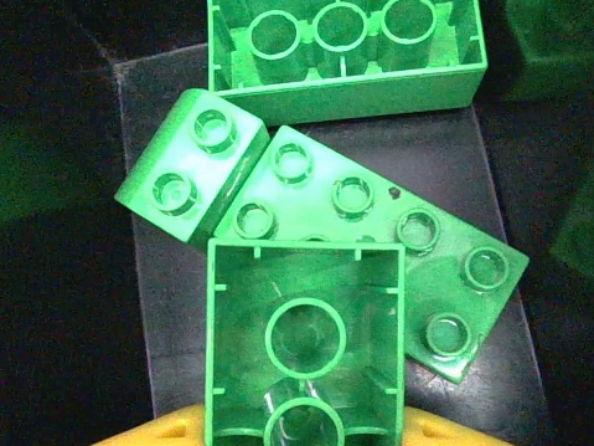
The image puts the surface at (435,383) at a depth of 12.4 cm.
Between the surface at (200,39) and the surface at (518,410), the more distant from the lens is the surface at (200,39).
The depth at the surface at (138,88) is 15.2 cm.
A string stretched from the surface at (481,235) to the surface at (518,410) would measure 4.5 cm.
Measured point to point, the surface at (138,88) and the surface at (394,249) are 10.7 cm apart.
From the viewpoint of this photo, the surface at (481,235) is 12.2 cm away.
